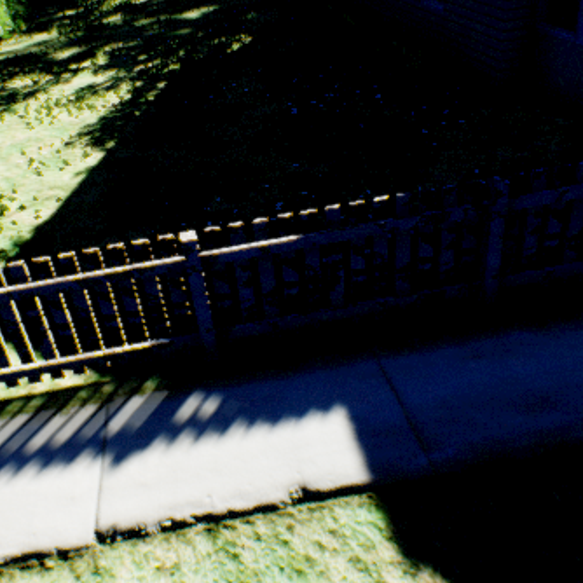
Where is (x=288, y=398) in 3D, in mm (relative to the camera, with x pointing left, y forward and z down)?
(52, 4587, 784)

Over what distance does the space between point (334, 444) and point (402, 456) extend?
1.50ft

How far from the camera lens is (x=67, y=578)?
3.62m

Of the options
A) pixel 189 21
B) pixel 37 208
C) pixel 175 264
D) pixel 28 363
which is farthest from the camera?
pixel 189 21

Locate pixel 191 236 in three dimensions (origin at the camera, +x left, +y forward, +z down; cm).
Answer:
(79, 425, -44)

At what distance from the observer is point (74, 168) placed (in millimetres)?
8477

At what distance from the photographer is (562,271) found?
5323 millimetres

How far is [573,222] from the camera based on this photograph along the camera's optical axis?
199 inches

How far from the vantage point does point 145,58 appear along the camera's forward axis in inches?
530

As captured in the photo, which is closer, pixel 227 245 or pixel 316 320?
pixel 316 320

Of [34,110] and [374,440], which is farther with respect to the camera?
[34,110]

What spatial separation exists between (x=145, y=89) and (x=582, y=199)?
30.5 feet

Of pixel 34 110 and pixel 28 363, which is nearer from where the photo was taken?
pixel 28 363

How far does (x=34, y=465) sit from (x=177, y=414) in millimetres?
1091

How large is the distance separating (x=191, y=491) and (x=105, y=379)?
55.2 inches

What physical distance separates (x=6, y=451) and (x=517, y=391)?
385 centimetres

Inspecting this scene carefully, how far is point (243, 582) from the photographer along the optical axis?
359 cm

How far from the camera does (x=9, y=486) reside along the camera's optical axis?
4110 mm

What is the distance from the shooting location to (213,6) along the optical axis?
18574 mm

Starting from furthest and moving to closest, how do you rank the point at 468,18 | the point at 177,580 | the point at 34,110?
the point at 34,110, the point at 468,18, the point at 177,580

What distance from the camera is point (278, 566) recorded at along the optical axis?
3.65 metres

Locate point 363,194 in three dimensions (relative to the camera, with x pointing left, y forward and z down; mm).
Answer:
(-892, 7137, -1271)

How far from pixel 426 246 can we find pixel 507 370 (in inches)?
43.4
